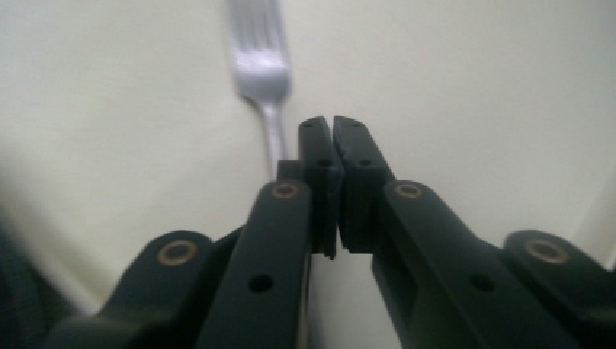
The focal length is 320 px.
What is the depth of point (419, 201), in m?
0.077
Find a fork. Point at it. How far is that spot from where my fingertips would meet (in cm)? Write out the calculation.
Where the fingertips would meet: at (322, 161), depth ≈ 10.8 cm
Fork: at (259, 66), depth ≈ 13.4 cm
Ahead = object depth - fingertip depth = 13.4 - 10.8 = 2.6 cm
Right of the fingertips ≈ -2.5 cm
Down from the fingertips ≈ -4.2 cm
Distance = √(ahead² + right² + down²) = √(2.6² + (-2.5)² + (-4.2)²) = 5.5 cm
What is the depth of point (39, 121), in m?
0.117
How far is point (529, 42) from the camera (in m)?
0.164
